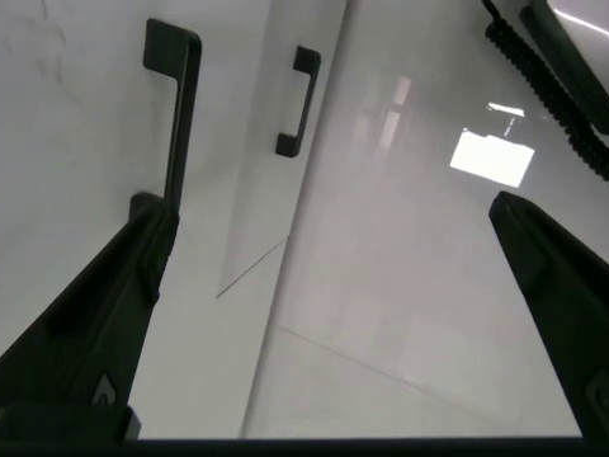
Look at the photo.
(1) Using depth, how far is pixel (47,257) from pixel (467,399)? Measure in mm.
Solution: Best guess: 639 mm.
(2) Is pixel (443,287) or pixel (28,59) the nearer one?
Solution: Pixel (28,59) is closer to the camera.
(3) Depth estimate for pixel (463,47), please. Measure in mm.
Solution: Its depth is about 504 mm.
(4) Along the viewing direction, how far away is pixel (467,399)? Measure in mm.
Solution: Pixel (467,399) sits about 631 mm away.
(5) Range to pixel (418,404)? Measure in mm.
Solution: Roughly 671 mm.
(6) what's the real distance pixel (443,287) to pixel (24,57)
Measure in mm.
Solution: I'd say 573 mm.
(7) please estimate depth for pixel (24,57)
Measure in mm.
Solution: Approximately 124 mm.
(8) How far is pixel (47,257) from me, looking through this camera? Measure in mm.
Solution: Approximately 154 mm.
